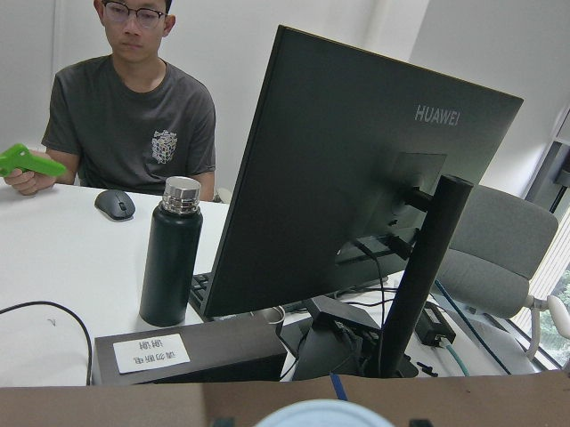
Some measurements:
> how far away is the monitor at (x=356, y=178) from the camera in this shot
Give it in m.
about 0.48 m
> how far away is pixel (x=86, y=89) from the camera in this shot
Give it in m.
about 1.14 m
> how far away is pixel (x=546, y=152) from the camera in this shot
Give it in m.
about 2.05 m
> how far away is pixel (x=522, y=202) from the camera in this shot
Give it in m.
about 1.42 m
